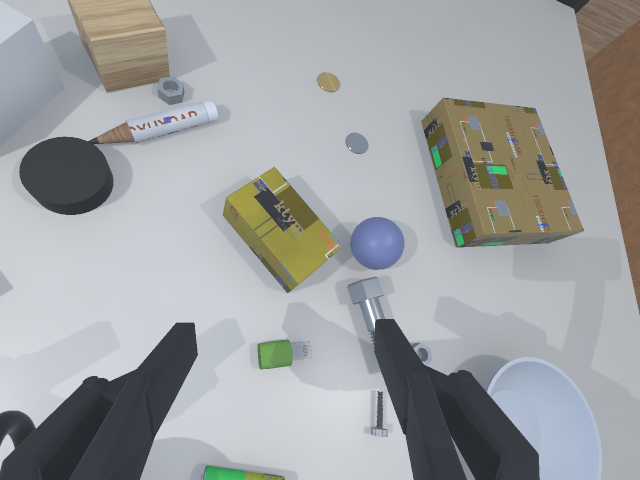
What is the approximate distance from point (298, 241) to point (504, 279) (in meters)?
0.217

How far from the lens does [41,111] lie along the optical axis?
252 mm

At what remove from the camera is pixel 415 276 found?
1.023 feet

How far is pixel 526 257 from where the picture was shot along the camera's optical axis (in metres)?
0.362

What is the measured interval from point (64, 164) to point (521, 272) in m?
0.400

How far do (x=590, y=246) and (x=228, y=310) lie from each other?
395 mm

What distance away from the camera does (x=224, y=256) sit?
0.859 feet

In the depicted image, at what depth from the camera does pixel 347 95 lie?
1.173 feet

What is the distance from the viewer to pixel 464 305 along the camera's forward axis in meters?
0.318

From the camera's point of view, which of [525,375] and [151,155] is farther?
[525,375]

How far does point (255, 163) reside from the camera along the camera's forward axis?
29.7cm

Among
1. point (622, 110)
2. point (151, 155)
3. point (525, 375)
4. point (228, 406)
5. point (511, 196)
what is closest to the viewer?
point (228, 406)

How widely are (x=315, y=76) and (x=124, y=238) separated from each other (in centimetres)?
23.9

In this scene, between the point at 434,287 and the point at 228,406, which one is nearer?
the point at 228,406

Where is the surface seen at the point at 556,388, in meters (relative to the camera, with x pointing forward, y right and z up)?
(0.294, 0.192, -0.121)

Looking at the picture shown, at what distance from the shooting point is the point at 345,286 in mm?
286

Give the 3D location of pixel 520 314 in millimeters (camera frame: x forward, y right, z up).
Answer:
(336, 186, -70)
